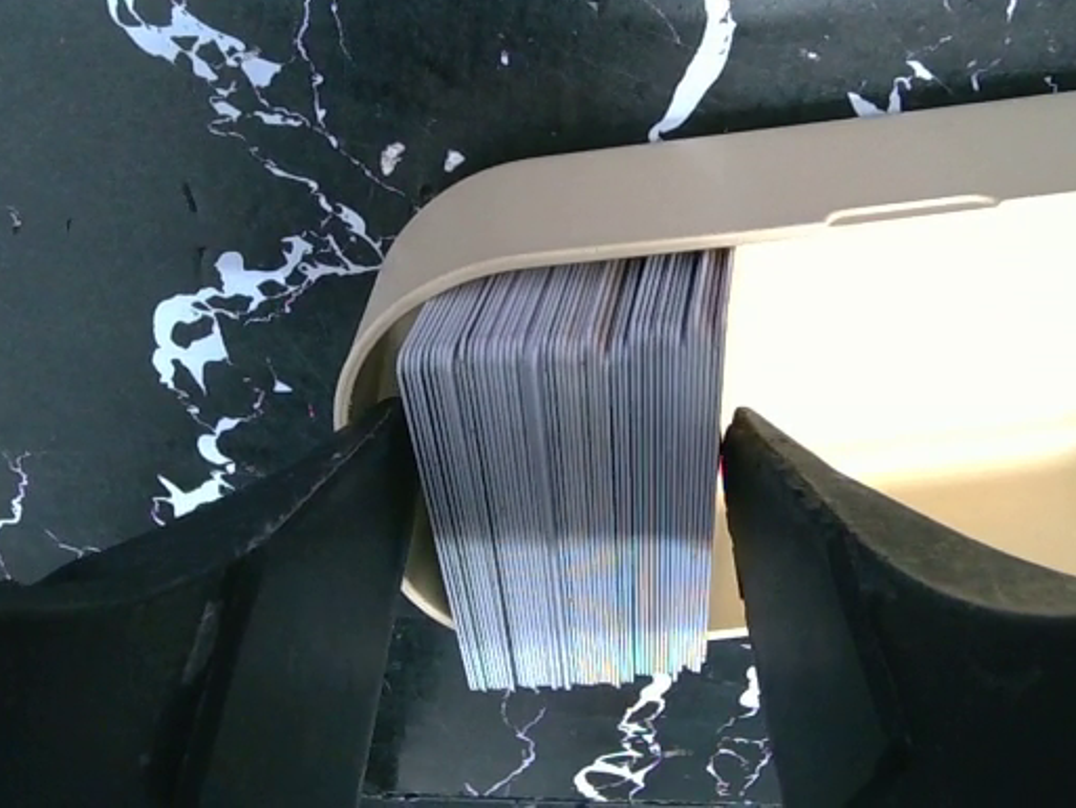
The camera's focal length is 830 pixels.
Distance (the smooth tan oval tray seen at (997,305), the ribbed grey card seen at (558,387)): 11.0 cm
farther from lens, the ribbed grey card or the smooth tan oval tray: The smooth tan oval tray
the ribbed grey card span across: 4.5 cm
